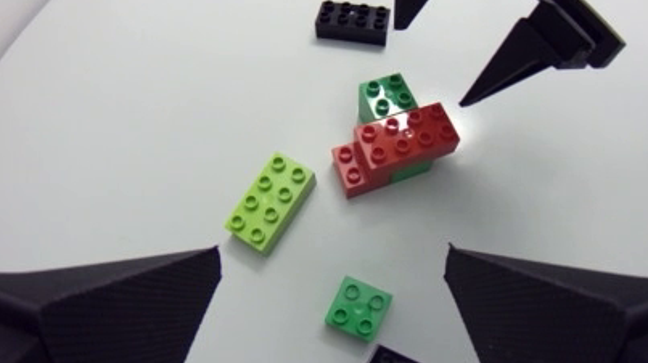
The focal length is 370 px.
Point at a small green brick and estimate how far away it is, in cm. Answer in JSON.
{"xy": [280, 188], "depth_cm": 23.4}
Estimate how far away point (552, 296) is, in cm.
6.3
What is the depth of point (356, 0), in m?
0.339
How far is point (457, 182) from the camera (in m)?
0.253
